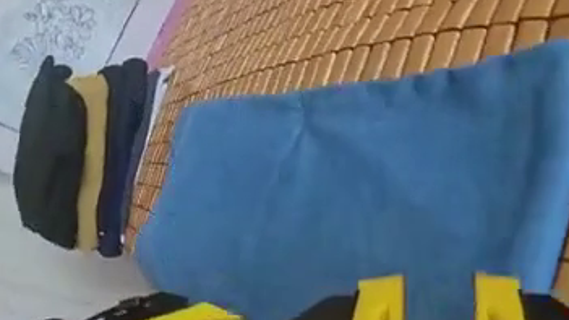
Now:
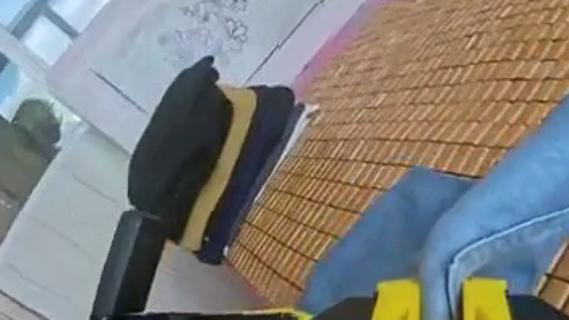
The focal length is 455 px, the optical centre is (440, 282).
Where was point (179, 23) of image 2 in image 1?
[25, 30]
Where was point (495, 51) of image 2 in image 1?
out of view
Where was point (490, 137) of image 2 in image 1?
[308, 48]
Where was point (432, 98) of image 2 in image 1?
[262, 26]
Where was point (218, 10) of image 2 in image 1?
[59, 4]
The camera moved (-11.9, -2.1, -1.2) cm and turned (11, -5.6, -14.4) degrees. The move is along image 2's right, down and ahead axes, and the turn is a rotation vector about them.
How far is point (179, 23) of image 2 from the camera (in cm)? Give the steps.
Match in image 1: (25, 30)
Lens distortion: too large to triangulate
Depth ≈ 120.1 cm
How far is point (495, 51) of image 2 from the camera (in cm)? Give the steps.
Match in image 1: out of view, so can't triangulate
Depth ≈ 74.5 cm
